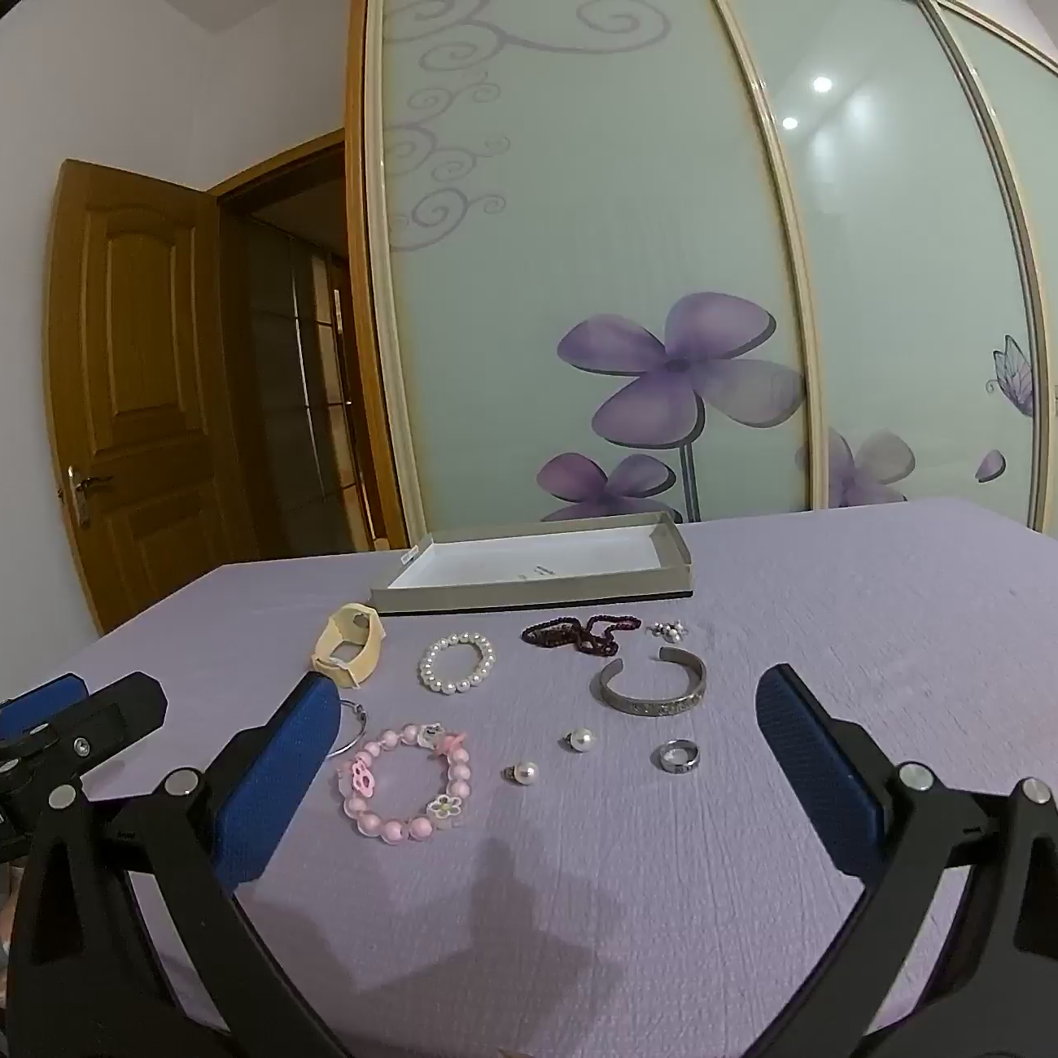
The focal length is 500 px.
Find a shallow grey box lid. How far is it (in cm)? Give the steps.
Pixel: (629, 556)
Edges: (392, 576), (689, 552)
Size in pixels = sqrt((689 - 392)**2 + (576 - 552)**2) = 298 px
True size ~ 31.2 cm
Distance from the camera = focal length * true size / size in pixels = 500 * 31.2 / 298 = 52.3 cm
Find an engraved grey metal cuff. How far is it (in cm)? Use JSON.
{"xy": [642, 706], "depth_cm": 27.2}
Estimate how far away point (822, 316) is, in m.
0.846
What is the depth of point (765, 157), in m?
0.745
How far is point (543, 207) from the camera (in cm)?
82.2
